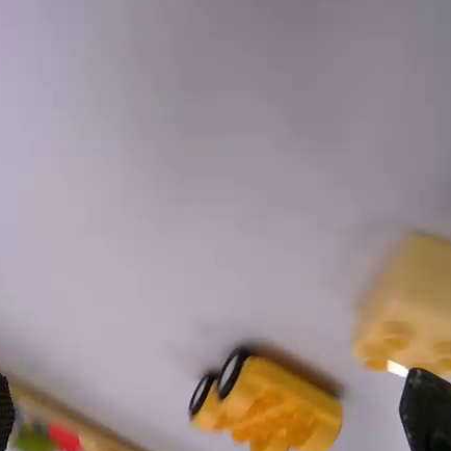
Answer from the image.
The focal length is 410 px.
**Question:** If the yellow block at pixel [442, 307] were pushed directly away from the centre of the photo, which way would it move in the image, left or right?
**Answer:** right

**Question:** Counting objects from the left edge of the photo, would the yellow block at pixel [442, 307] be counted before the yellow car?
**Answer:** no

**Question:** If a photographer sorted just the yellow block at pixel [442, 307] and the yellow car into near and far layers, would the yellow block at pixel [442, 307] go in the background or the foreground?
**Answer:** the foreground

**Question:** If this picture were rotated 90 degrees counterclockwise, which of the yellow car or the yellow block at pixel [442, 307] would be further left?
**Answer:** the yellow block

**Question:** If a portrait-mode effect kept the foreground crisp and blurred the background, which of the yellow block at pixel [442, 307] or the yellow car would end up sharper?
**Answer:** the yellow block

